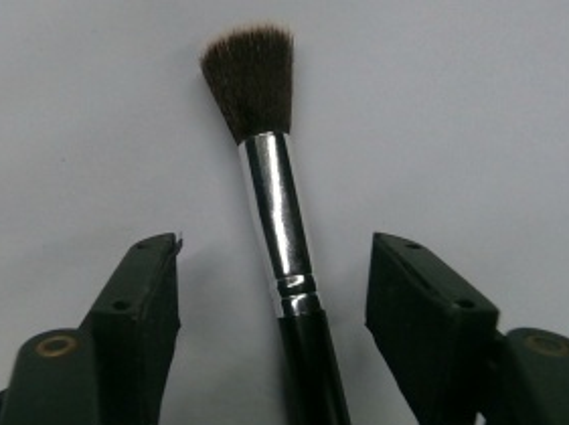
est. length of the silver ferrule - 0.047 m
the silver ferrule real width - 0.011 m
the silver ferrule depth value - 0.115 m
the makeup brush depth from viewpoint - 0.109 m
